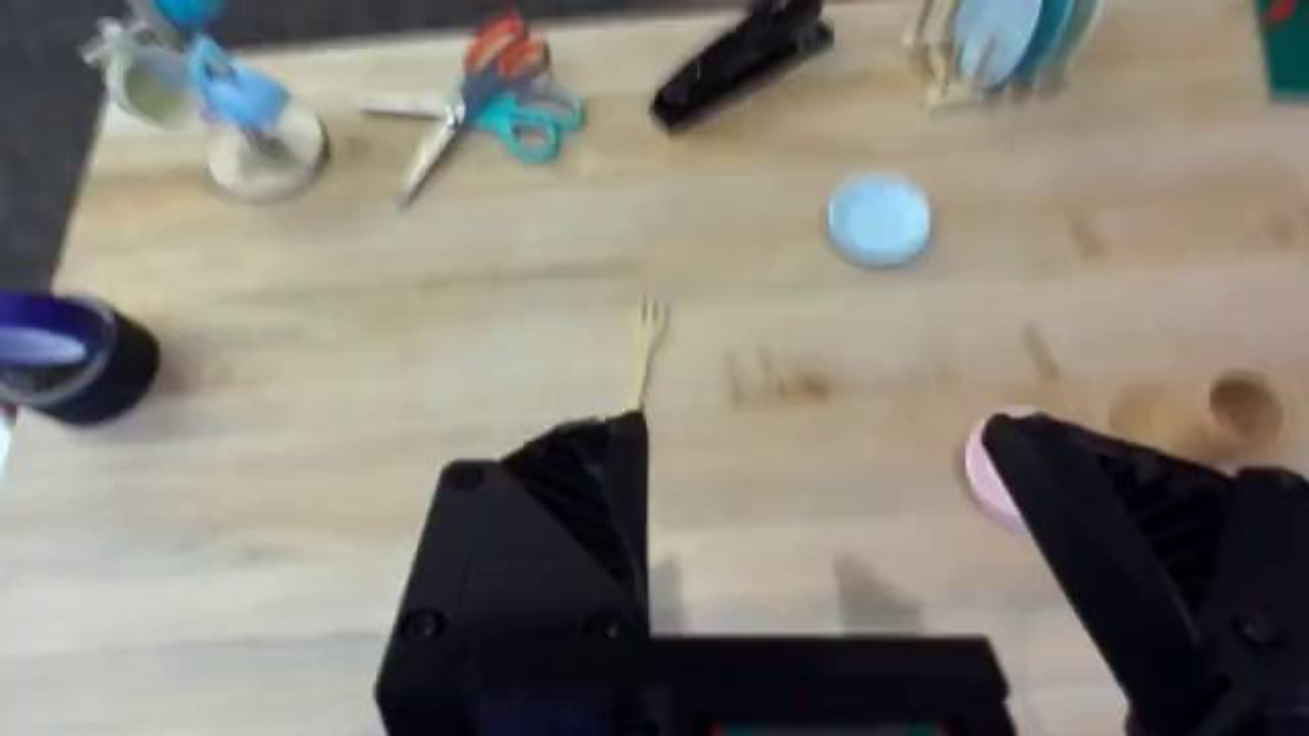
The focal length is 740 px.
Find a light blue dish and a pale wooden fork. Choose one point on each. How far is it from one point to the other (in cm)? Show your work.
Light blue dish: at (880, 213), depth ~ 60.0 cm
Pale wooden fork: at (651, 313), depth ~ 57.7 cm
Difference in the image plane ~ 20.2 cm
Depth difference = 60.0 - 57.7 = 2.3 cm
Straight-line distance = sqrt(difference in the image plane**2 + depth difference**2) = sqrt(20.2**2 + 2.3**2) = 20.3 cm
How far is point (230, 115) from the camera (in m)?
0.560
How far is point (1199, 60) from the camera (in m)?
0.652
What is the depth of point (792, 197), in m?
0.614
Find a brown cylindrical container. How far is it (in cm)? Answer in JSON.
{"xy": [1238, 401], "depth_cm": 49.3}
